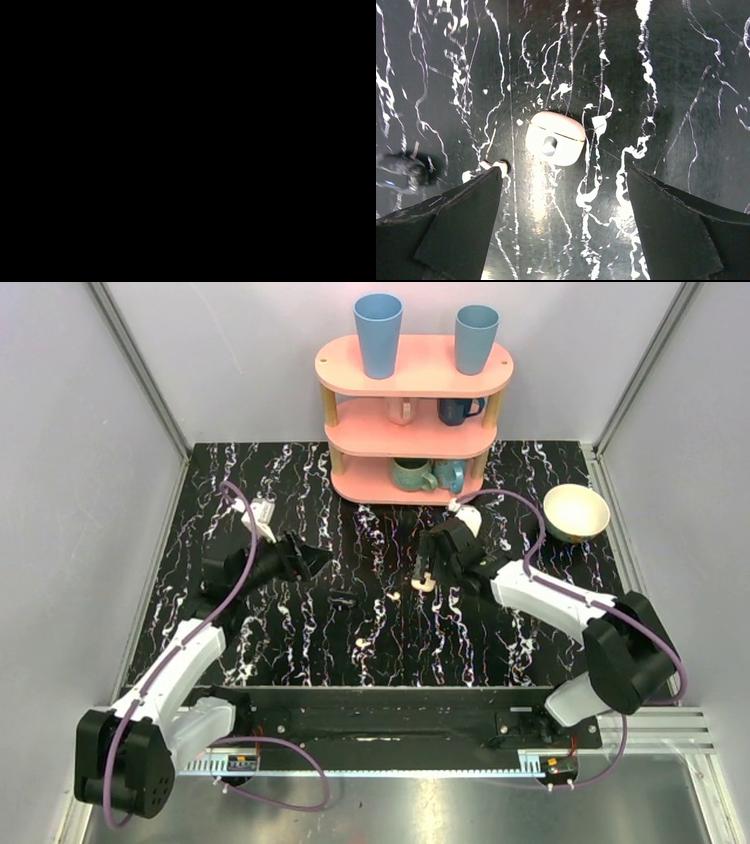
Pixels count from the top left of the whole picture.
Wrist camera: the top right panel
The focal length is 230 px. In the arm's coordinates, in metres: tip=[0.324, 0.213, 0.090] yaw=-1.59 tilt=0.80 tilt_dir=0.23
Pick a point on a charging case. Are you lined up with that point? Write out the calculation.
Charging case: pixel (555, 138)
Spot straight below the gripper: (580, 157)
Gap right in the image ≈ -0.020 m
Gap up in the image ≈ 0.018 m
Image right, in the arm's axes = (cos(yaw), sin(yaw)) = (cos(-1.59), sin(-1.59)) = (-0.019, -1.000)
Image up, in the arm's axes = (-sin(yaw), cos(yaw)) = (1.000, -0.019)
Move = gap right * image right + gap up * image up = -0.020 * (-0.019, -1.000) + 0.018 * (1.000, -0.019) = (0.018, 0.020) m
Goal = tip + move = (0.324, 0.213) + (0.018, 0.020) = (0.342, 0.233) m
Length of the move = sqrt(0.018^2 + 0.020^2) = 0.027 m
Lined up (within 0.02 m)? 0.027 >= 0.02, so no
